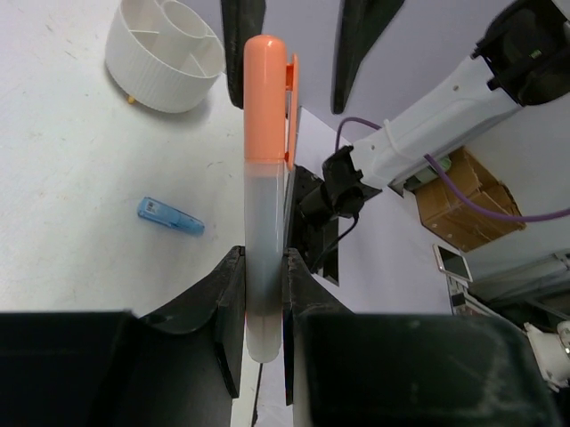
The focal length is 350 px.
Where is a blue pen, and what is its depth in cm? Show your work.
Pixel: (151, 209)
Endpoints: (139, 205), (204, 228)
Size in the image = √((204 - 139)² + (228 - 205)²) = 69 px
True size ≈ 8.4 cm
Depth = focal length · true size / size in the image = 350 · 8.4 / 69 = 42.6 cm
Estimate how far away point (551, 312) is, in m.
2.311
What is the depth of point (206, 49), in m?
0.491
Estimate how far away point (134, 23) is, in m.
0.456
